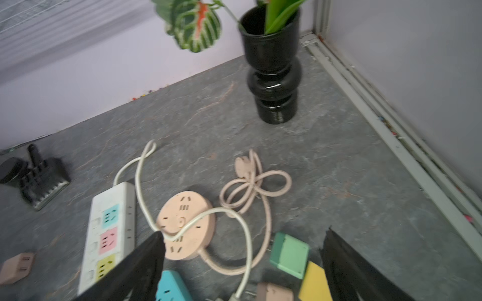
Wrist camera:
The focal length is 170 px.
Q1. Operator question: how far should I jog the arm left/right and up/down to center on the teal cube plug at (x=288, y=257)? Answer in a sentence.
A1. For the TCP to aim directly at the teal cube plug at (x=288, y=257), the required in-plane correction is 63 millimetres to the right and 139 millimetres down.

Q2. the depth at the black vase at (x=270, y=50)? Answer in a sentence.
A2. Relative to the camera, the black vase at (x=270, y=50) sits at a depth of 242 millimetres.

Q3. Is it an upward or downward move in the gripper's image to point at the black vase at (x=270, y=50)? Answer in a sentence.
A3. To point right at the black vase at (x=270, y=50), the image-frame shift for the gripper is up.

Q4. Is the white power strip at (x=111, y=230) left or right of the robot hand? Answer in a sentence.
A4. The white power strip at (x=111, y=230) lies to the gripper's left.

Q5. How far does the hand need to go straight ahead to be even with the teal cube plug at (x=288, y=257)? Answer in a sentence.
A5. Along where the gripper points, the separation between its tips and the teal cube plug at (x=288, y=257) is 80 millimetres.

